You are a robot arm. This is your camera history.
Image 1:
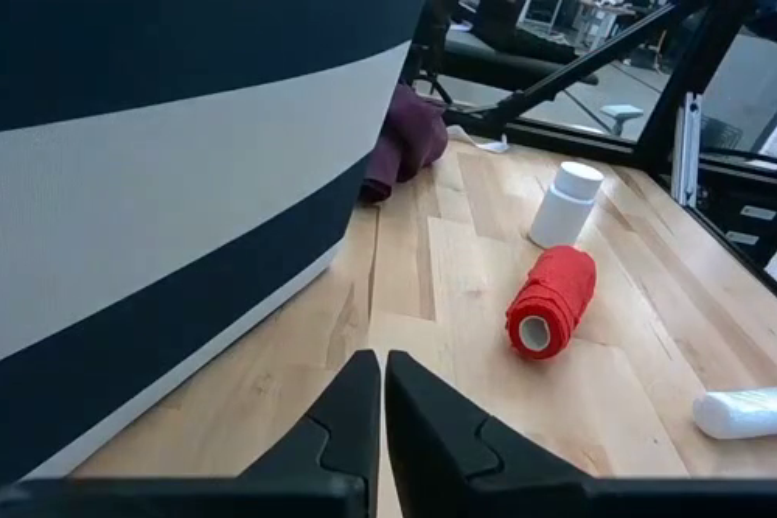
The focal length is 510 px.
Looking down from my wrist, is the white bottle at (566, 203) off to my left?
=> No.
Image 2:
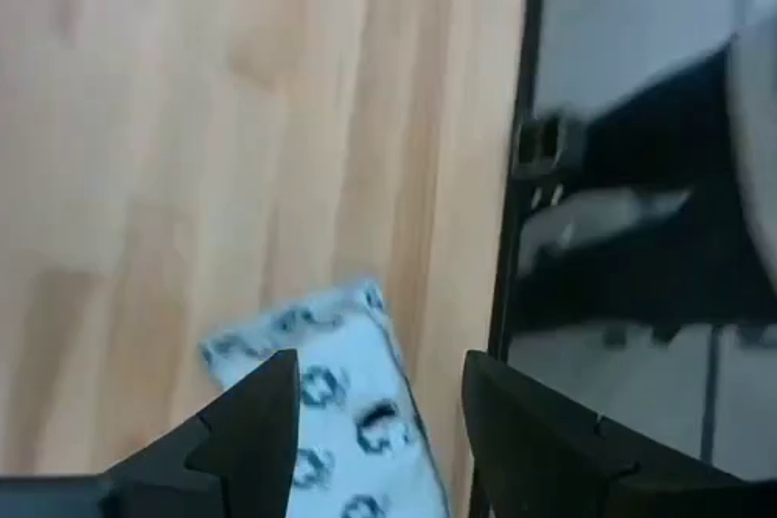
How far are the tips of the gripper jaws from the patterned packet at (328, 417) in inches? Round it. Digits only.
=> 9
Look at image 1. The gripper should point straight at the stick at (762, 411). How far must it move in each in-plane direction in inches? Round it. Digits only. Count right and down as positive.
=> (9, 4)
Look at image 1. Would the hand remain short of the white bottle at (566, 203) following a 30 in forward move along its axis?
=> No.
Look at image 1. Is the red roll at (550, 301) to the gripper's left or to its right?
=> right
